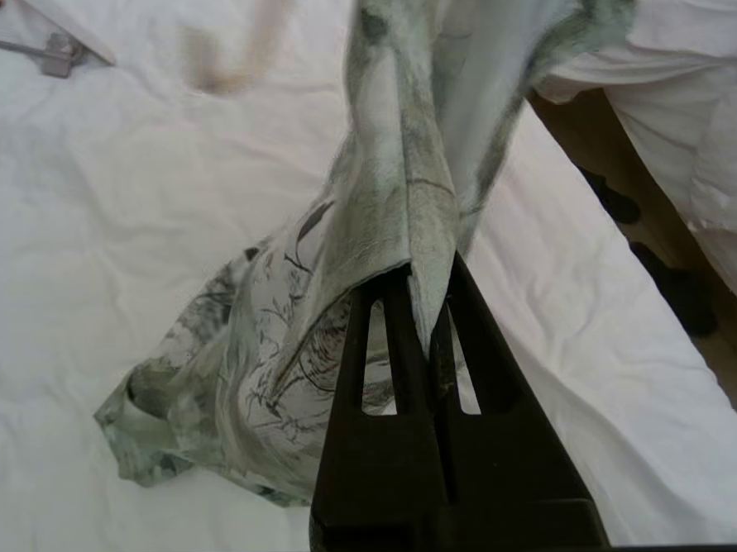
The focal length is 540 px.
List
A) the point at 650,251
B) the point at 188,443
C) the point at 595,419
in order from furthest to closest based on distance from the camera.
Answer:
the point at 650,251 > the point at 595,419 > the point at 188,443

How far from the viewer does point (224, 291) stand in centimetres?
49.7

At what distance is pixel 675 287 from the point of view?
1313 millimetres

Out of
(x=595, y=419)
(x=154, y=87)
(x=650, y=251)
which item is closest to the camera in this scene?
(x=595, y=419)

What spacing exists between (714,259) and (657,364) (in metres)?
0.61

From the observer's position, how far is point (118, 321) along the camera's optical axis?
1.627 feet

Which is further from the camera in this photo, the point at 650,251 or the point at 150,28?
the point at 650,251

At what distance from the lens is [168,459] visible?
42.7cm

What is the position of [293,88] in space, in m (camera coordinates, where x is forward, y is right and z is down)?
(0.653, -0.092, -0.229)

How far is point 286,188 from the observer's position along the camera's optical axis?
588mm

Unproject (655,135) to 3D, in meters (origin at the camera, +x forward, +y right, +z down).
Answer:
(1.080, 0.574, -0.281)

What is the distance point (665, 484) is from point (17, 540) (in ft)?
1.86

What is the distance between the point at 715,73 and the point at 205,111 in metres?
0.86

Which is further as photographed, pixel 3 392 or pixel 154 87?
pixel 154 87

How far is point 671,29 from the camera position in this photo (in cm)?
94.7

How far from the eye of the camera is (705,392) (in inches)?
22.98

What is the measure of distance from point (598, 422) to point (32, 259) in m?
0.57

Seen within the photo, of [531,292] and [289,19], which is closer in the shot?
[531,292]

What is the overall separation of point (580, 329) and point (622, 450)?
0.13 m

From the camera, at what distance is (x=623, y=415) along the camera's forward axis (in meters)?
0.53

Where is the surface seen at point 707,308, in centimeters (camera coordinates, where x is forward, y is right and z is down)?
(129.2, 81.2, 7.9)

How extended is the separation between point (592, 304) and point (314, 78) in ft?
1.39

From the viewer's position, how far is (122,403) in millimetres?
428
